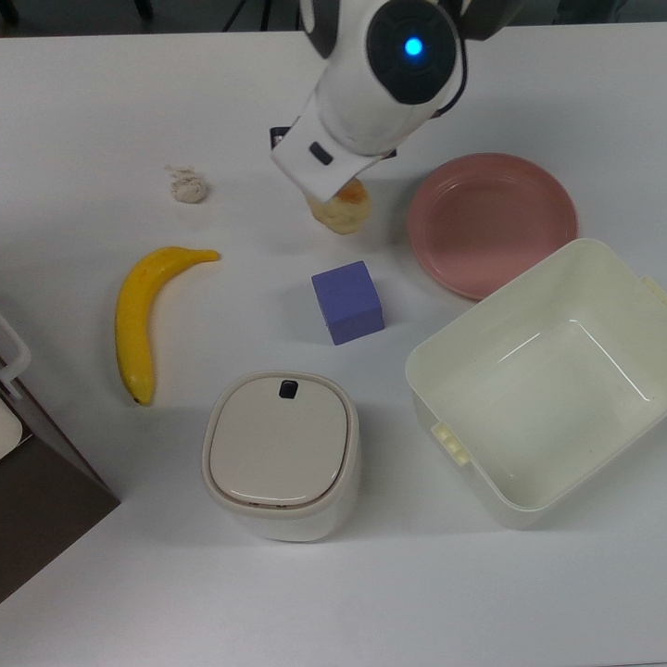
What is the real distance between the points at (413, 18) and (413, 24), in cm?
0.4
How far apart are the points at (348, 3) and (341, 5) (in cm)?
1.0
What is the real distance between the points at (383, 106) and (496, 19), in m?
0.140
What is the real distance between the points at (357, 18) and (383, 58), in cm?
3.6
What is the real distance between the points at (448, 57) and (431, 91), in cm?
2.7
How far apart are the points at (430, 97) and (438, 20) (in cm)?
5.3
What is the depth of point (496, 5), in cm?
65.3
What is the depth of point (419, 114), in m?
0.618
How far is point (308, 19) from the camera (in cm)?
63.9
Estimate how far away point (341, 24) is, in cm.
60.8
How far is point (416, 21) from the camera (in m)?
0.580
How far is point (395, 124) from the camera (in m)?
0.626
